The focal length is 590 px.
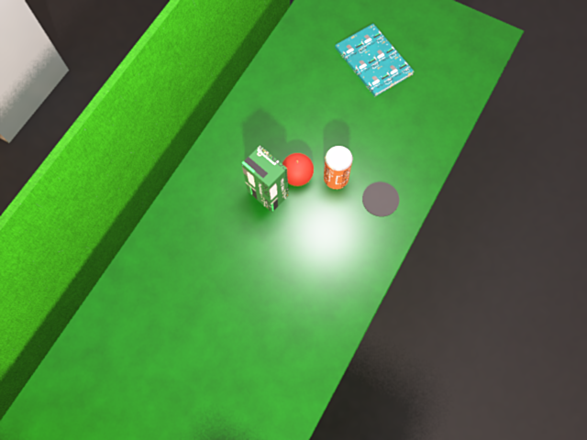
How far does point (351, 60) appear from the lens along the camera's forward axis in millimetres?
1640

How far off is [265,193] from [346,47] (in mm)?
537

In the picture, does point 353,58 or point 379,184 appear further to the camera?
point 353,58

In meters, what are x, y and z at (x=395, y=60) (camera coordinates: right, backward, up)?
(0.286, -1.638, 0.445)

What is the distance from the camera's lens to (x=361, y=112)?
5.241 ft

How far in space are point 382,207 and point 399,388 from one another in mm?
937

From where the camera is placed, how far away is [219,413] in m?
1.334

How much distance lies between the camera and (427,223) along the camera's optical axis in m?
2.371

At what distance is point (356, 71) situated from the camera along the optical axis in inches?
64.24

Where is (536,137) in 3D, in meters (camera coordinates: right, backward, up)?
(1.033, -2.497, 0.350)

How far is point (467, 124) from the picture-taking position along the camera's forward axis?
62.27 inches

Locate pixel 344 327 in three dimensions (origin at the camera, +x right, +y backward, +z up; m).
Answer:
(0.121, -1.398, -0.257)

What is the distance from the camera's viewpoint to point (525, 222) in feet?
7.769

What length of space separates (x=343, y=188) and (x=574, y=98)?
1577 millimetres

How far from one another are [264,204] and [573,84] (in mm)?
1792

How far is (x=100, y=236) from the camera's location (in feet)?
5.555

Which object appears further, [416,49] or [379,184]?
[416,49]

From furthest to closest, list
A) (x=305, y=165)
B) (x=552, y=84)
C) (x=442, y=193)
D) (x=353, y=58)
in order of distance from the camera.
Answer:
(x=552, y=84) → (x=442, y=193) → (x=353, y=58) → (x=305, y=165)

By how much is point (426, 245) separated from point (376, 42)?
0.955 meters

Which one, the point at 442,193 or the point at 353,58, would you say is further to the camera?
the point at 442,193

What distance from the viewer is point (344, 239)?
58.01 inches

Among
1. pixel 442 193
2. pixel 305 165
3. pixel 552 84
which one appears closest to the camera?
pixel 305 165

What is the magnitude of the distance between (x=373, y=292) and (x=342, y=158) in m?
0.336
